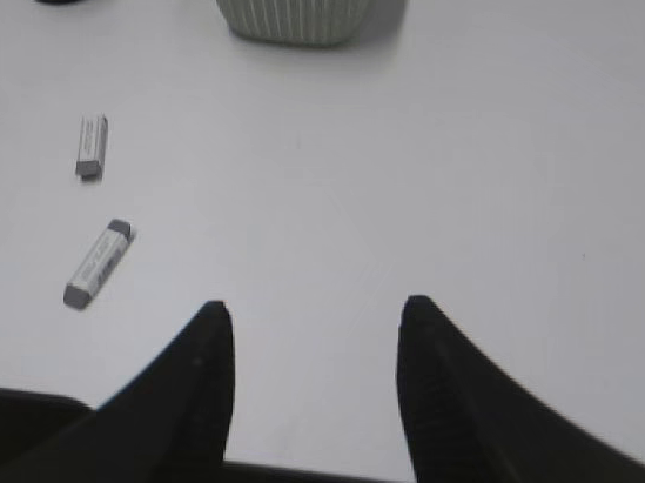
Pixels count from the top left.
Prompt: Tell me if the surface at (x=240, y=400) is beyond 16 cm from the camera. Write 1 for yes and 0 for no.
Response: 1

Prompt: For the surface at (x=464, y=109) and the surface at (x=246, y=263), which is farther from the camera?
Response: The surface at (x=464, y=109).

Prompt: Range to the surface at (x=391, y=118), in cm?
Response: 46.5 cm.

Prompt: Need to know if the surface at (x=295, y=0) is further from the camera than the surface at (x=331, y=409). Write 1 for yes and 0 for no.
Response: 1

Prompt: Depth to the surface at (x=363, y=474), please. In cm, please.
Response: 32.3 cm.

